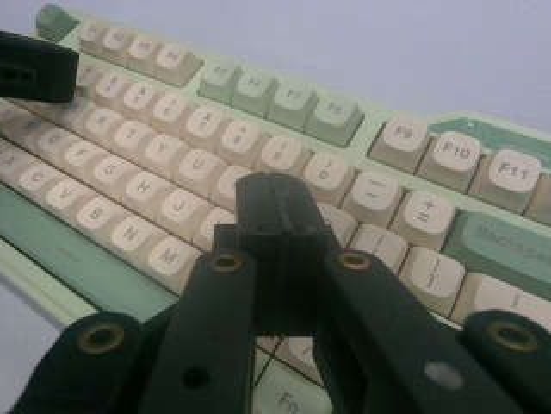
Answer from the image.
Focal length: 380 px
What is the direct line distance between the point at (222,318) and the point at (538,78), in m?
0.231 m
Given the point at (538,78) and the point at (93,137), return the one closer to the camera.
the point at (93,137)
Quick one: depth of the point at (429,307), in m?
0.122 m
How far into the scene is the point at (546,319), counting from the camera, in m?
0.114 m
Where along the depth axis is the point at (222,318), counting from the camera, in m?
0.056 m
